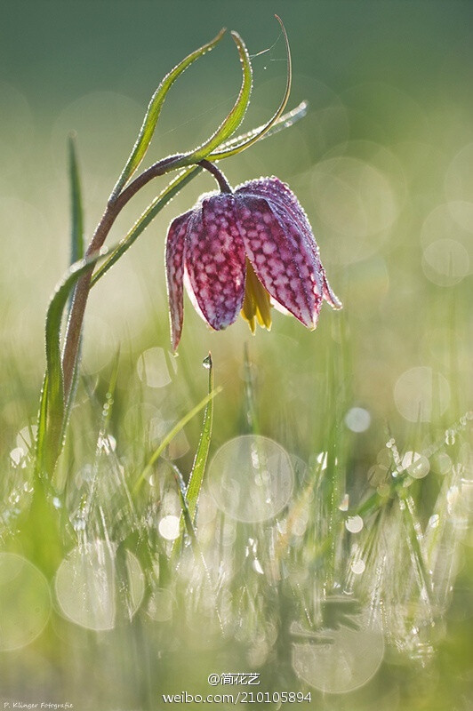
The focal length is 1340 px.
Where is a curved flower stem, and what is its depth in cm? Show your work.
Pixel: (98, 244)
Opposite edges: (64, 399), (180, 154)
Span in pixels = sqrt((180 - 64)^2 + (399 - 154)^2) = 271 px
Real span: about 6.3 cm
Depth = focal length * real span / span in pixels = 1340 * 6.3 / 271 = 31.2 cm
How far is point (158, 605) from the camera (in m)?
0.270
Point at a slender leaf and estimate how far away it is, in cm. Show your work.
Pixel: (54, 370)
Opposite edges: (40, 473), (72, 265)
Span in pixels = sqrt((72 - 40)^2 + (473 - 265)^2) = 210 px
Real span: about 4.7 cm
Depth = focal length * real span / span in pixels = 1340 * 4.7 / 210 = 30.0 cm
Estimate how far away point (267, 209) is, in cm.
31.5
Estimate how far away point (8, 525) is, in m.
0.294
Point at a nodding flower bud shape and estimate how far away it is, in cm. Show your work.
Pixel: (245, 259)
Opposite edges: (165, 260), (318, 255)
Span in pixels = sqrt((318 - 165)^2 + (260 - 255)^2) = 153 px
Real span: about 3.6 cm
Depth = focal length * real span / span in pixels = 1340 * 3.6 / 153 = 31.5 cm
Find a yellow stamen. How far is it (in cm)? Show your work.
Pixel: (255, 301)
Opposite edges: (247, 259), (262, 327)
Span in pixels = sqrt((262 - 247)^2 + (327 - 259)^2) = 70 px
Real span: about 1.7 cm
Depth = focal length * real span / span in pixels = 1340 * 1.7 / 70 = 32.5 cm
